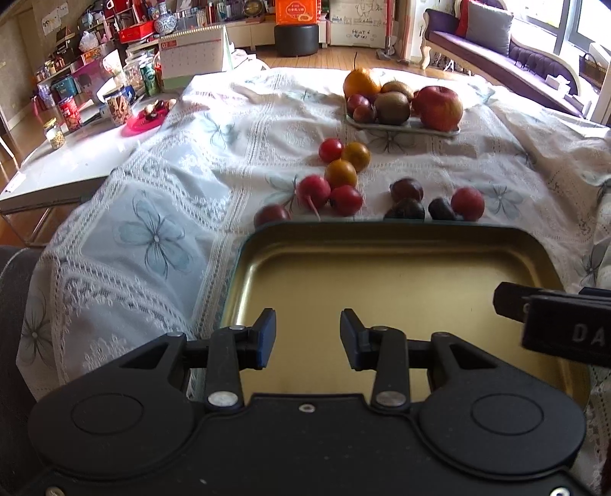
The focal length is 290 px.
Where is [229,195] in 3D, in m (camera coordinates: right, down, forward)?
(-0.096, -0.066, 0.334)

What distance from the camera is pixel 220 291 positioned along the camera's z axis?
24.7 centimetres

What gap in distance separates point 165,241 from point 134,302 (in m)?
0.076

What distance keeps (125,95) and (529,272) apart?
1.137 metres

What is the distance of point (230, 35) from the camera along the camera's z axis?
2127 millimetres

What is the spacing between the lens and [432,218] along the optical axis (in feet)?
0.883

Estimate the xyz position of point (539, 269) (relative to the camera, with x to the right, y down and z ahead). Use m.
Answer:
(0.244, 0.022, 0.228)

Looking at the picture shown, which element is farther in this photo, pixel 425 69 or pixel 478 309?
pixel 425 69

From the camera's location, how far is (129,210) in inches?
8.26

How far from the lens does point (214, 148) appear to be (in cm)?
37.3

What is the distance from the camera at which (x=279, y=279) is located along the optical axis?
0.256 meters

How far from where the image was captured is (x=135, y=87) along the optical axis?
0.874m

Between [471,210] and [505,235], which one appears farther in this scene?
[471,210]

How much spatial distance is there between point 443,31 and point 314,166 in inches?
89.38

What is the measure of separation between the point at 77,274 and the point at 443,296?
0.988ft

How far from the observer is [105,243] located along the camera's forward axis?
17.9 cm

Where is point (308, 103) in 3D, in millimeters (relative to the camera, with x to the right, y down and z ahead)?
(0, -243, 432)

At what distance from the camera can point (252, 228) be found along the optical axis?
0.975 feet

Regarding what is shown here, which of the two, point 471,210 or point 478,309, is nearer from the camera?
point 478,309

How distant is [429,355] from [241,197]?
0.289 metres

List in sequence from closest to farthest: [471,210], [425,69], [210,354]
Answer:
[210,354] → [471,210] → [425,69]

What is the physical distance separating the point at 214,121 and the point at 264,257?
25.8cm

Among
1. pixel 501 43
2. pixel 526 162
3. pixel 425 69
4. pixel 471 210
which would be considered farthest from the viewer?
pixel 425 69
